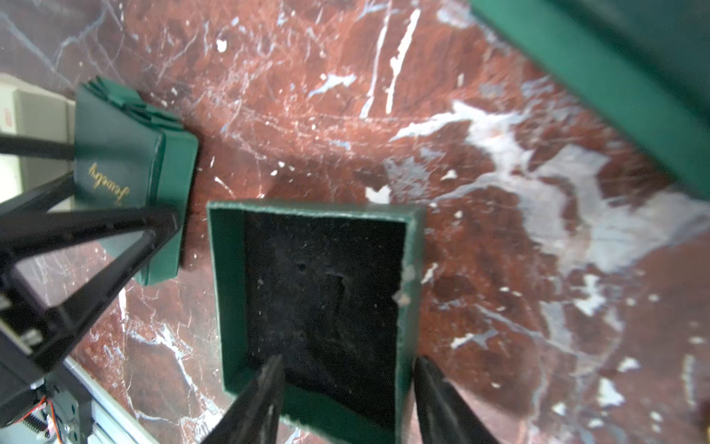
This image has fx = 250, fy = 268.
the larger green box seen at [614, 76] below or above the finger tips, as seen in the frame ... Above
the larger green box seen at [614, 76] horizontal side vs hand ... Right
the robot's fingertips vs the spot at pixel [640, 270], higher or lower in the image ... Lower
